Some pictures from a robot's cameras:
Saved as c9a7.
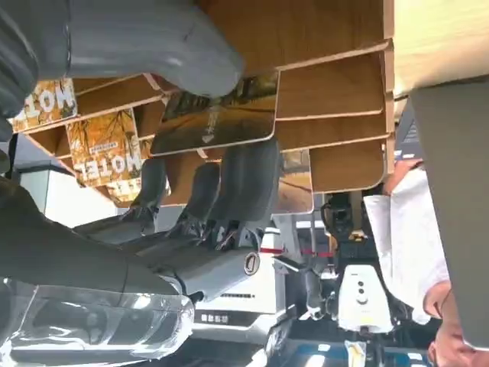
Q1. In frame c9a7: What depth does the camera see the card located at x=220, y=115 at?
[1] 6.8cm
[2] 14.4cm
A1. [2]

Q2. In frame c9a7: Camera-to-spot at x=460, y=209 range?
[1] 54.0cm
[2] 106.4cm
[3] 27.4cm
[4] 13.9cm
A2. [3]

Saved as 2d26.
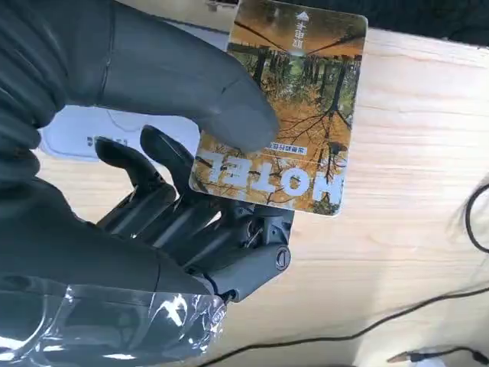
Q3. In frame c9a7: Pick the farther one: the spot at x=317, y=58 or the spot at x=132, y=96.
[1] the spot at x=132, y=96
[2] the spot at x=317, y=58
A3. [1]

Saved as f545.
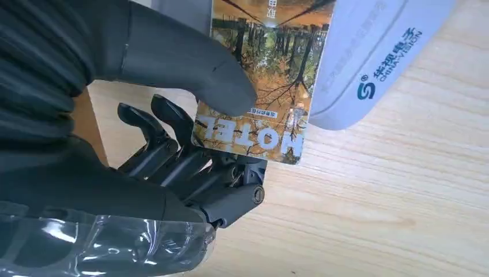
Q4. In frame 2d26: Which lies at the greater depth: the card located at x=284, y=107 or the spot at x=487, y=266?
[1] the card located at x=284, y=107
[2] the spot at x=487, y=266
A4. [2]

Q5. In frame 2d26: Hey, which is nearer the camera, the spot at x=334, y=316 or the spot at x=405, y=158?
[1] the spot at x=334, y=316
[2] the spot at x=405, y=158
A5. [2]

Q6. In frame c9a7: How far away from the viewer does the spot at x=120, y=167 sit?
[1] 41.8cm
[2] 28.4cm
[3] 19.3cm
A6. [3]

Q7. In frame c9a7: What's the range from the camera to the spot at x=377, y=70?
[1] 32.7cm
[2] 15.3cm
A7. [2]

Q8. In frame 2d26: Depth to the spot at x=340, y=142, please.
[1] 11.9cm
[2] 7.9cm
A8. [1]

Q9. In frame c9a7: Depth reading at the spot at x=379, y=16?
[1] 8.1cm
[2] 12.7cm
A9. [2]

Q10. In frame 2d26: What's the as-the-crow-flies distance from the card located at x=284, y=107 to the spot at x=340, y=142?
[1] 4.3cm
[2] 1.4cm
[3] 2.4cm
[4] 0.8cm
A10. [3]

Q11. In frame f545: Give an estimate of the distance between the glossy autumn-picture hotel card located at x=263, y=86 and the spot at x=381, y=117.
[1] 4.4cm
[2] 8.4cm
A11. [2]

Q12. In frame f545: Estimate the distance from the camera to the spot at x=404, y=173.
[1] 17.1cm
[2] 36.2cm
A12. [1]

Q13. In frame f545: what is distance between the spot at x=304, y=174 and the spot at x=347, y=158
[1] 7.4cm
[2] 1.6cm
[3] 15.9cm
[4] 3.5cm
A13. [4]

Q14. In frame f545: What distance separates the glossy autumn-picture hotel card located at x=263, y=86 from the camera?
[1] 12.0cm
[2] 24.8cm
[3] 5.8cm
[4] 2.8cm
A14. [1]

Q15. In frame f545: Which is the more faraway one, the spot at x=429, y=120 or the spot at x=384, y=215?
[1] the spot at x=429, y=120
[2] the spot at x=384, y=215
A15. [2]

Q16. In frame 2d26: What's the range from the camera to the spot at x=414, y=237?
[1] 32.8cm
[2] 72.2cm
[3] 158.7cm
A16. [1]

